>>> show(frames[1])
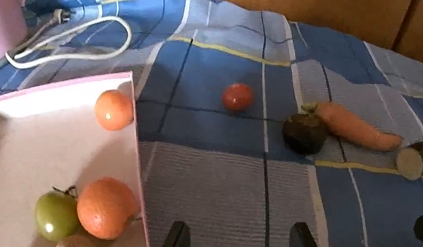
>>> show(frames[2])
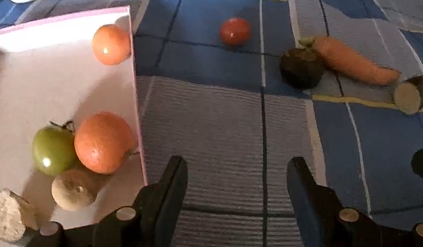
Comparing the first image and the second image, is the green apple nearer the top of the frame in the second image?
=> Yes.
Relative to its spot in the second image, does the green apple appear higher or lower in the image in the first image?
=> Lower.
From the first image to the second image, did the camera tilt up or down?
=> Down.
